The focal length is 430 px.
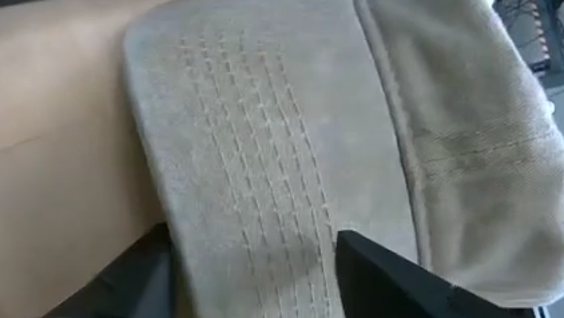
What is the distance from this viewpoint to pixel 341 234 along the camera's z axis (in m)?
0.11

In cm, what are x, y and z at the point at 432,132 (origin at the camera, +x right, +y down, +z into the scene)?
(4.3, -0.7, 13.2)

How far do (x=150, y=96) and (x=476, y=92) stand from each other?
9.1cm

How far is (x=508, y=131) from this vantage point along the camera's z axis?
127mm

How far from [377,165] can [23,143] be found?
0.320 ft

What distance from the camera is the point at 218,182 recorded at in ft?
0.35

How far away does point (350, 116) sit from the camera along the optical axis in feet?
0.41

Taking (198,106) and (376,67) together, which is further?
(376,67)

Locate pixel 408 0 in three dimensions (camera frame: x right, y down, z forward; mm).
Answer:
(38, -48, 138)

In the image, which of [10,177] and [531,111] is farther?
[531,111]

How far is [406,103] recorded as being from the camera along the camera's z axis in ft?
0.43

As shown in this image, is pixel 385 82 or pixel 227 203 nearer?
pixel 227 203

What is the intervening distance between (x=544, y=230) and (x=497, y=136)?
29 millimetres

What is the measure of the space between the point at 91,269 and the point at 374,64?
10.2 cm

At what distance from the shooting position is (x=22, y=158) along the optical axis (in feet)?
0.35

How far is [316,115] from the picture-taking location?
0.12 metres

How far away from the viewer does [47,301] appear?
108 millimetres
